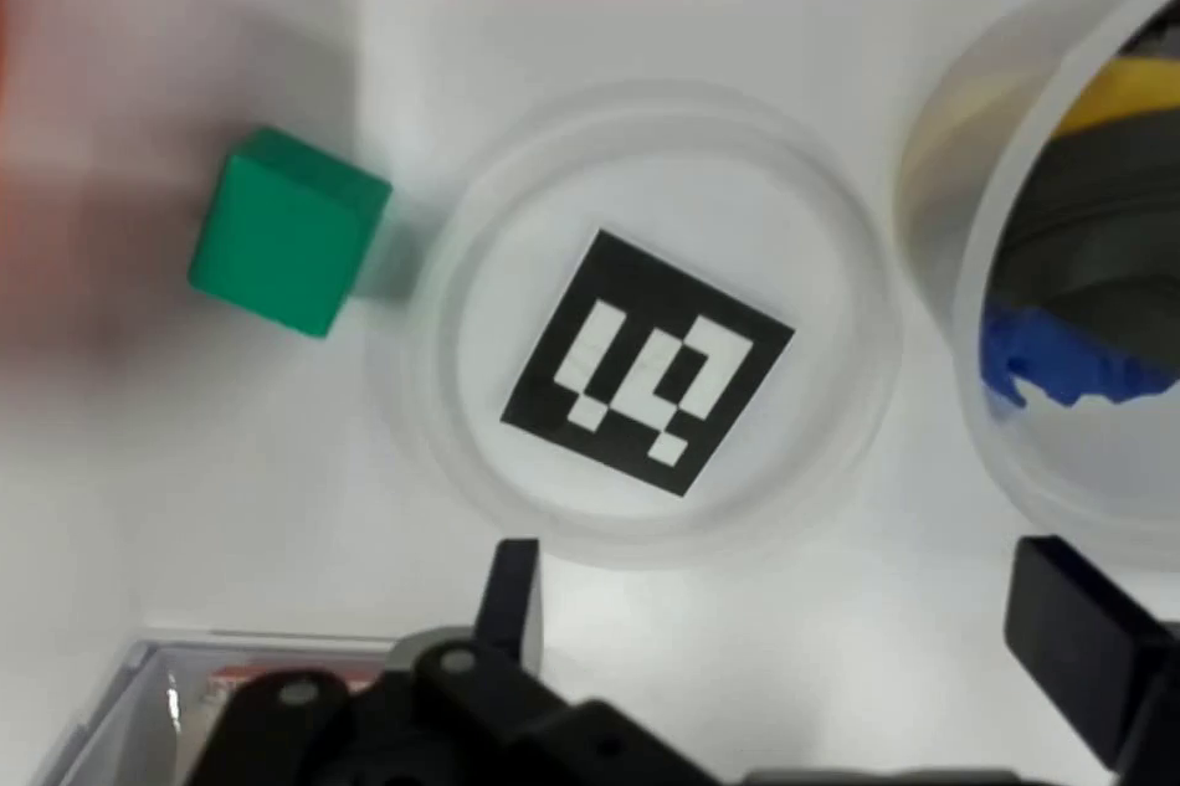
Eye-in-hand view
The black-and-white square is approximately 5cm in width.
